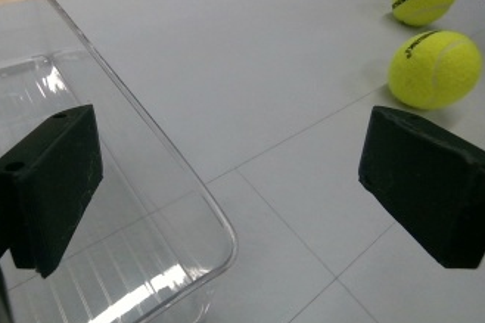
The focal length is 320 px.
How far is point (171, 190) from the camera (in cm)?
20.2
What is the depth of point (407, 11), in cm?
38.2
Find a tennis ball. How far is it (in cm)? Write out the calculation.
Pixel: (435, 68)
Edge pixels: (434, 31), (434, 108)
Size in the image = 108 - 31 = 77 px
True size ≈ 6.3 cm
Depth = focal length · true size / size in the image = 320 · 6.3 / 77 = 26.2 cm
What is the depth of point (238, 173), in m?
0.218
